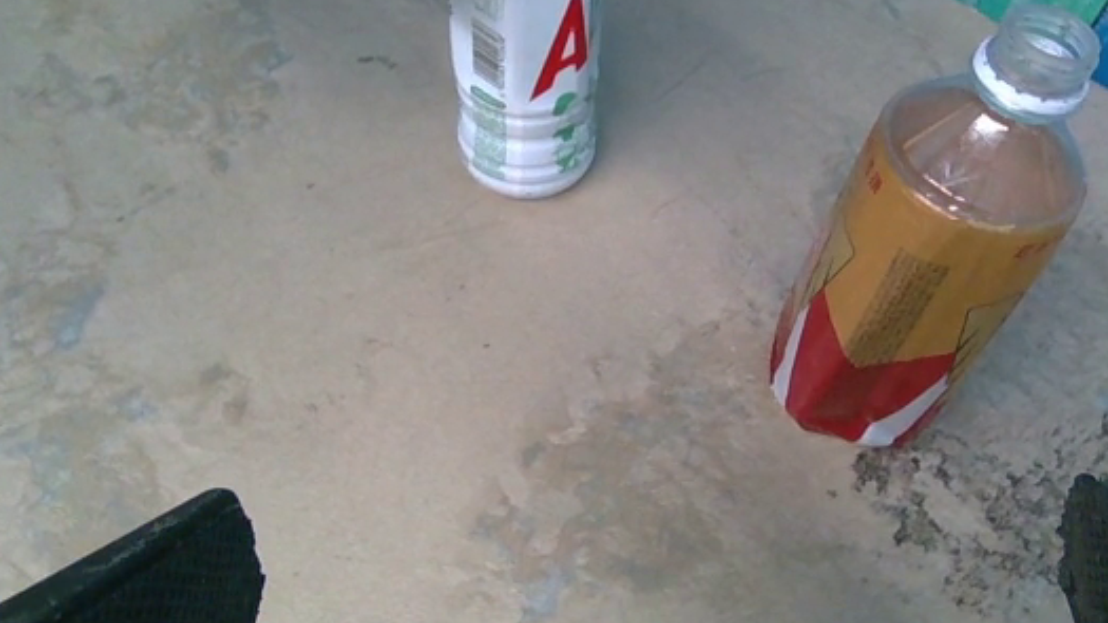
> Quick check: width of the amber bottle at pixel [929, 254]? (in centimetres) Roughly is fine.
~7 centimetres
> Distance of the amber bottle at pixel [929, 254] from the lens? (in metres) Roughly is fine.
~0.25 metres
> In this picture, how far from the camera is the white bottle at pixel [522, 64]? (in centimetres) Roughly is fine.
~34 centimetres
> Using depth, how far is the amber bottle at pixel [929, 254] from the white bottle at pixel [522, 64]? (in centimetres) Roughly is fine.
~18 centimetres
